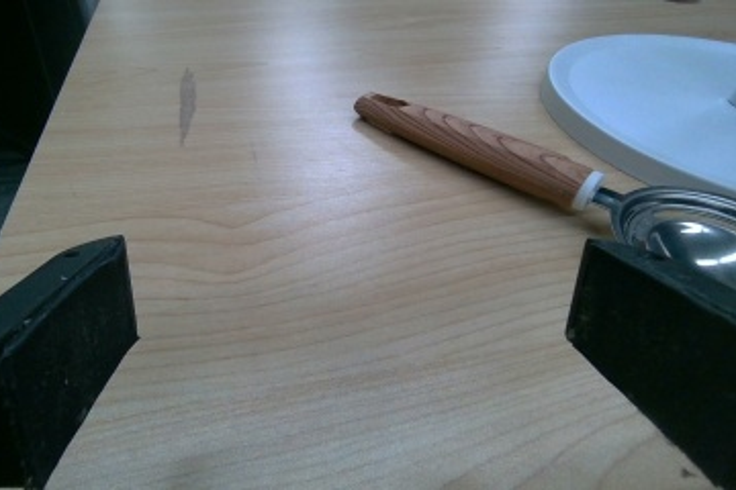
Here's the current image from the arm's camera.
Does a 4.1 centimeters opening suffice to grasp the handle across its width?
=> yes
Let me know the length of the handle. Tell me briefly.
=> I make the handle about 12.0 centimeters.
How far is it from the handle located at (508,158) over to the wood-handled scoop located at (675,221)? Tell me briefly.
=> Around 6.6 centimeters, point to point.
